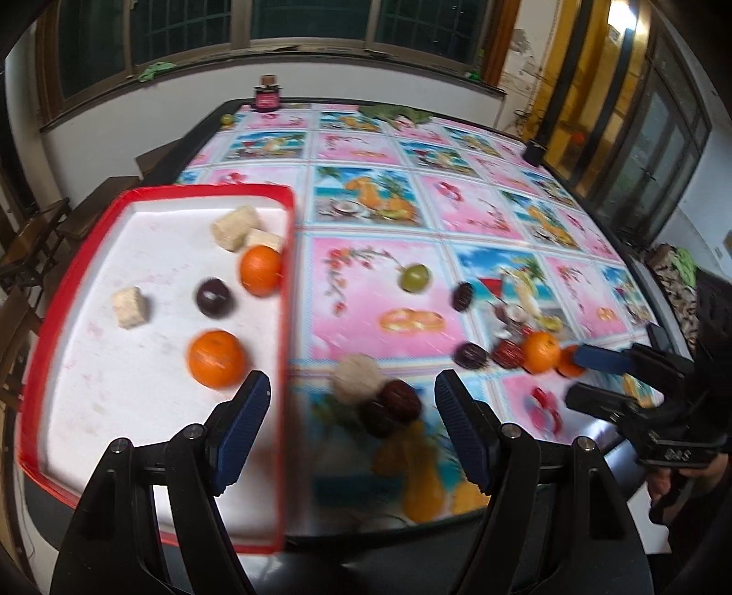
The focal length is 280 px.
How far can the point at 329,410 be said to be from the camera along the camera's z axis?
16.9 cm

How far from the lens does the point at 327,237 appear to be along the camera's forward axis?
0.268 meters

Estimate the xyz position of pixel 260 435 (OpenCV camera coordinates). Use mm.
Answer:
(-55, 81, 149)

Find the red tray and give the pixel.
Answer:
(288,293)

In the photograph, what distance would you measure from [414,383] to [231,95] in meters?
1.457

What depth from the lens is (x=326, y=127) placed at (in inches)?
18.47

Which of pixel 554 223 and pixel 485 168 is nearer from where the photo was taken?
pixel 554 223

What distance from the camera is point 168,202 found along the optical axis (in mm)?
250

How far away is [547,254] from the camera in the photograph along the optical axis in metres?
0.311

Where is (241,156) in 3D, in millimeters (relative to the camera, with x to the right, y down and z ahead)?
(-167, -218, 364)

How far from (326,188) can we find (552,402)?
1.085 ft

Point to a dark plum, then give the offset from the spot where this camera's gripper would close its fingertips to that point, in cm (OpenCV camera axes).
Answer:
(214, 297), offset (-9.4, -3.6, 4.8)

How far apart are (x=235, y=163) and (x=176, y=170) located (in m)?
0.098

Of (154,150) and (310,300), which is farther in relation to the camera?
(154,150)

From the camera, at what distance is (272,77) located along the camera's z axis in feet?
1.489

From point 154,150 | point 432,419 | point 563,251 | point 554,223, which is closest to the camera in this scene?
point 432,419

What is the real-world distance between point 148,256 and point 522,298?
37.2cm

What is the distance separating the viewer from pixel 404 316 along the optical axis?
22.2cm

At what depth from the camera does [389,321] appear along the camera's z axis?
216 mm
